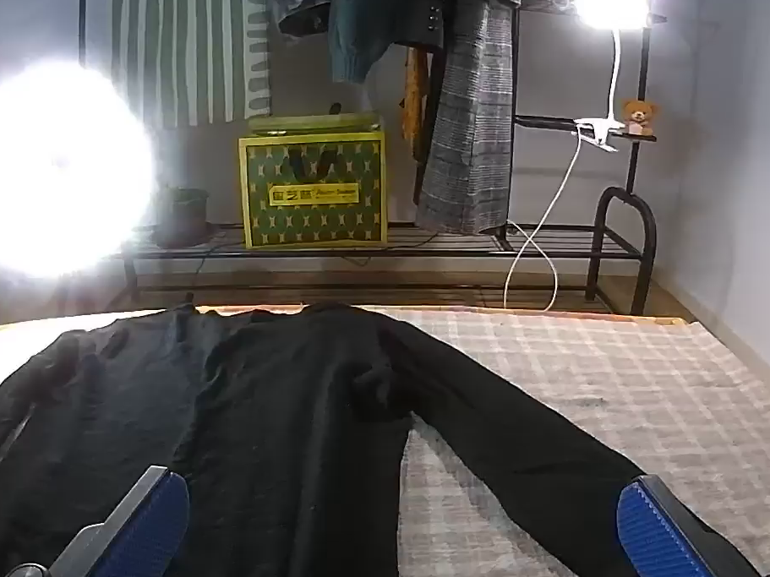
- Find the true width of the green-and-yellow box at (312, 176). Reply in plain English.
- For the green-and-yellow box at (312, 176), the width is 32.8 cm.
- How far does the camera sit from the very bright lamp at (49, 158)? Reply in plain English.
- The distance from the camera to the very bright lamp at (49, 158) is 70.3 cm.
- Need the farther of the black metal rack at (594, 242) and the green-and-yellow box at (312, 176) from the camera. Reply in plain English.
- Out of the black metal rack at (594, 242) and the green-and-yellow box at (312, 176), the one further from the camera is the black metal rack.
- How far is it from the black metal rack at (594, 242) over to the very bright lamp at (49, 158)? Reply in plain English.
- In the real scene, the black metal rack at (594, 242) and the very bright lamp at (49, 158) are separated by 140.2 cm, point to point.
